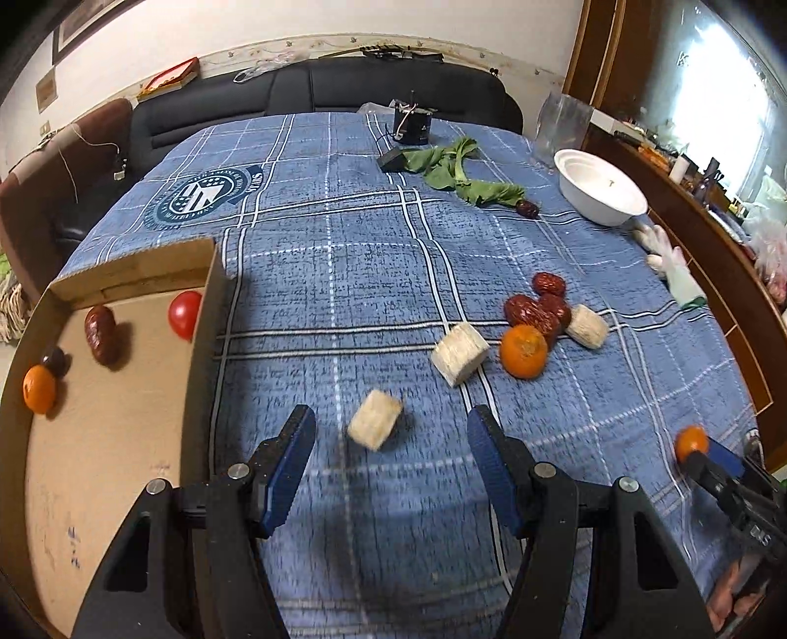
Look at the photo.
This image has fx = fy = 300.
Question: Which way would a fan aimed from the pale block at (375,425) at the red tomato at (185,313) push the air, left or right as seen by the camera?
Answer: left

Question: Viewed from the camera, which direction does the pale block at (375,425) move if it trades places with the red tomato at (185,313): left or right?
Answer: left

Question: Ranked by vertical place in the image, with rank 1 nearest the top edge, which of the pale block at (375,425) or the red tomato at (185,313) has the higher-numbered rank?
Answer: the pale block

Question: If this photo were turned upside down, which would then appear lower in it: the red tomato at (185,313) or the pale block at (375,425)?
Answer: the red tomato

